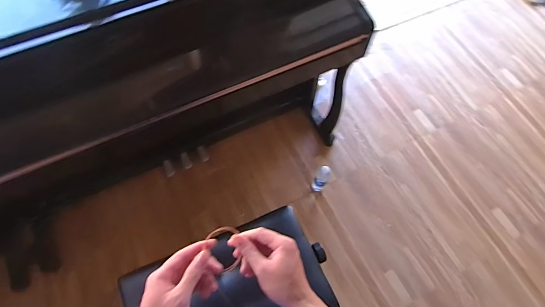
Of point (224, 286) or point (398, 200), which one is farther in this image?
point (398, 200)

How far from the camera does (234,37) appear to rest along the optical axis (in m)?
1.524

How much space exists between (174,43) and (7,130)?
619 mm

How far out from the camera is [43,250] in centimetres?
148.5

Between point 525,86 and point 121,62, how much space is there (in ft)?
6.471

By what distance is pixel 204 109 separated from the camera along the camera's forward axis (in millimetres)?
1588

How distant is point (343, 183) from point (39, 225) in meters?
1.377

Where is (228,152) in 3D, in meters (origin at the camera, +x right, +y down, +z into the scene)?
(-0.219, -0.006, 1.680)

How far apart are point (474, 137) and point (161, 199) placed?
1611mm

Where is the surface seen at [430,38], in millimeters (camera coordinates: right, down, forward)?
(950, -693, 2053)

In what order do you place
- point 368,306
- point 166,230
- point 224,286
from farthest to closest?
point 166,230 > point 368,306 > point 224,286

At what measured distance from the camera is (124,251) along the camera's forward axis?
1.550 metres

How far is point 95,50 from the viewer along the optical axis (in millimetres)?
1075

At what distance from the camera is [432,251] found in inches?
60.73

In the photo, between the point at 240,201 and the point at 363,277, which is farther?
the point at 240,201

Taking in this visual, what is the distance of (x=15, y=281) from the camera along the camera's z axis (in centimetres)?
144.6

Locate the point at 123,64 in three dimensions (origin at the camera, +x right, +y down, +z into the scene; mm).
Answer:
(-520, -309, 1186)

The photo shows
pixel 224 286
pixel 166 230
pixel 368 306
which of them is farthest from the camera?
pixel 166 230

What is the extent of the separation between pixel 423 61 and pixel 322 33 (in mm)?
689

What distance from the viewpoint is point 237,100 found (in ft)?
5.312

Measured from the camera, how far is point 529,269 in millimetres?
1494

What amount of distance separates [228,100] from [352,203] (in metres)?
0.756

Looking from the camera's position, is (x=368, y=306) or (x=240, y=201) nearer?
(x=368, y=306)
